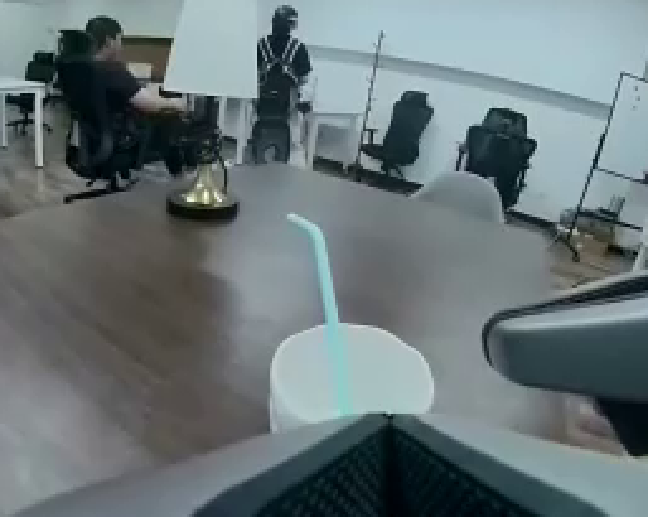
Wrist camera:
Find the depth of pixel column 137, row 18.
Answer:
Depth: 441 centimetres.
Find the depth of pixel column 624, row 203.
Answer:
Depth: 300 centimetres.
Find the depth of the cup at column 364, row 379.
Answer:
Depth: 23 centimetres.
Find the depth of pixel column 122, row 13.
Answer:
Depth: 440 centimetres.
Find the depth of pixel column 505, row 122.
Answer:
Depth: 253 centimetres.
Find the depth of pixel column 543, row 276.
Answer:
Depth: 61 centimetres.
